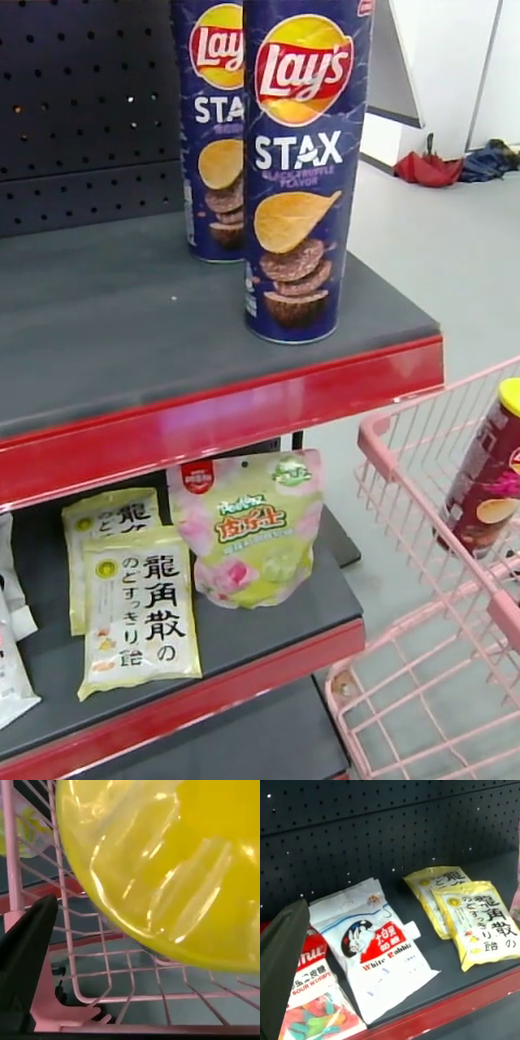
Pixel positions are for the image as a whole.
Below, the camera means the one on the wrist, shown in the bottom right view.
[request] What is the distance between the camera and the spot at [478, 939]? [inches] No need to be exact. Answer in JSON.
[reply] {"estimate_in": 20}
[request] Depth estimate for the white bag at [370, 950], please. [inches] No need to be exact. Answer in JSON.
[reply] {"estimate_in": 19}
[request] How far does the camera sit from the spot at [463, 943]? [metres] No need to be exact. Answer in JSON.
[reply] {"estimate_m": 0.50}
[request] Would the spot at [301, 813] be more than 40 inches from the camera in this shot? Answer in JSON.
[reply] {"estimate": false}
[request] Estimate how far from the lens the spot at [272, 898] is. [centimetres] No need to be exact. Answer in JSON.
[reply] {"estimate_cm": 56}
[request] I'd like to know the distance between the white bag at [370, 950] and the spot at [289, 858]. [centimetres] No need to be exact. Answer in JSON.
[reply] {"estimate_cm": 22}
